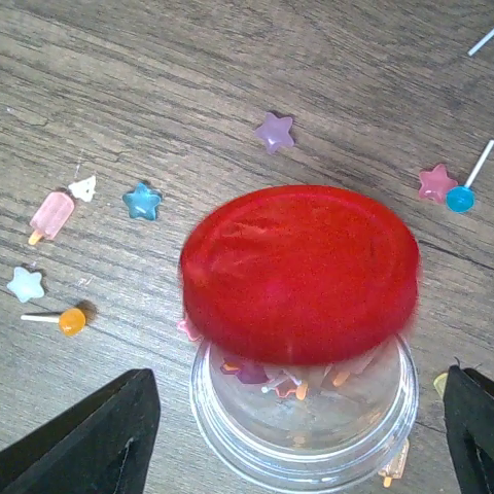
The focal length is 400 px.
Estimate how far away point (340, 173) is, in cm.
22.3
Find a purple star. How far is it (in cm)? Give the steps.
Position in the image: (273, 133)
Opposite edges: (273, 114), (275, 150)
Span in pixels = √((275 − 273)² + (150 − 114)²) = 36 px
Real span ≈ 1.9 cm
Distance from the camera = focal length × real span ÷ span in pixels = 400 × 1.9 ÷ 36 = 21.1 cm
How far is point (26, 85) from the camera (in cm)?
22.2
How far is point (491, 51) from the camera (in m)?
0.21
